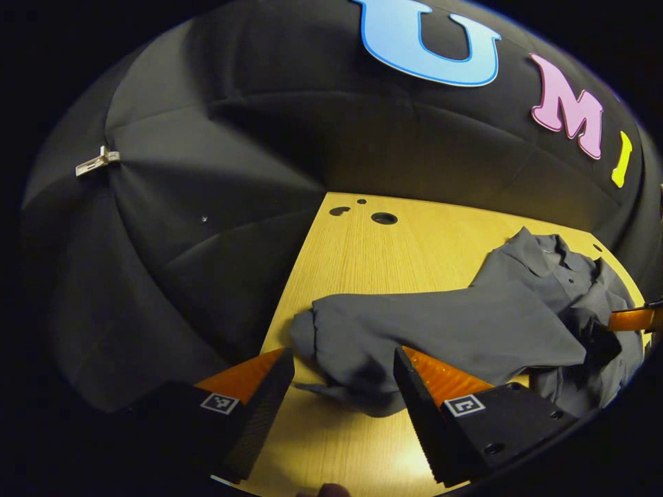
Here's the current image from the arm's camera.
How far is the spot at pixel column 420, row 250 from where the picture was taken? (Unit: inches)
around 14.4in
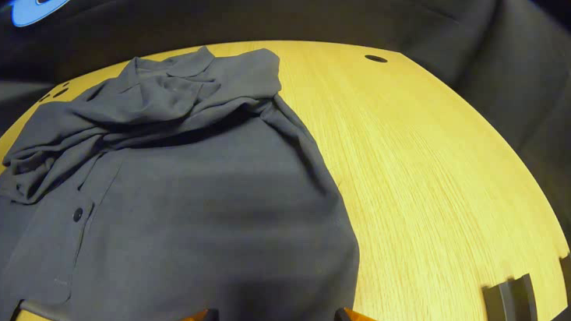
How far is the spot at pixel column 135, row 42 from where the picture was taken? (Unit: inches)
around 20.9in
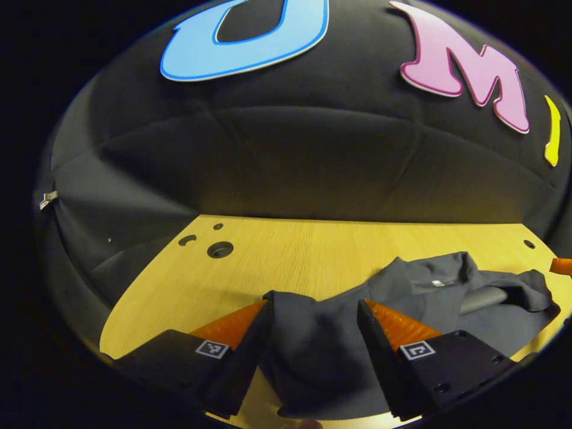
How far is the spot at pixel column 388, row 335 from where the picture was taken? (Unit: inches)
around 3.1in
